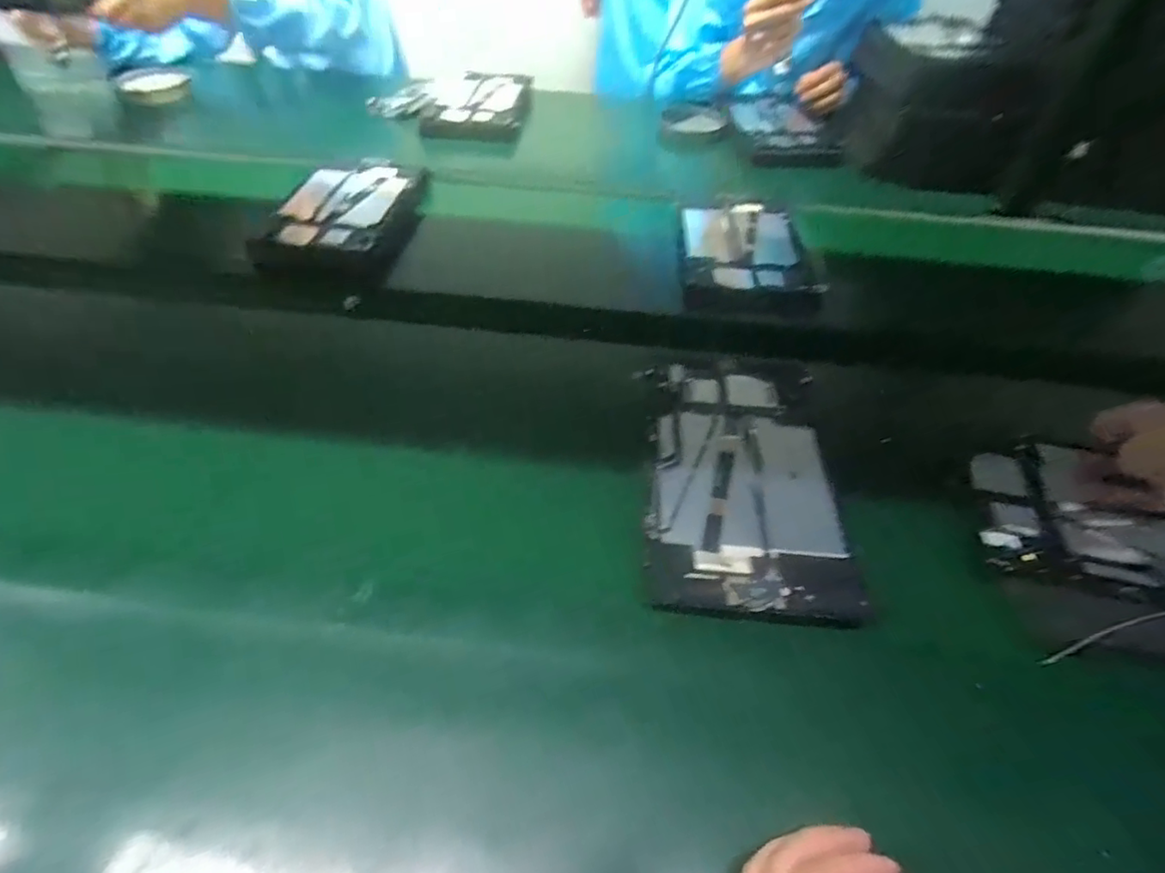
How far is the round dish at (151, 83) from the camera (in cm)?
101.6
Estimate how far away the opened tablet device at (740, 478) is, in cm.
46.1
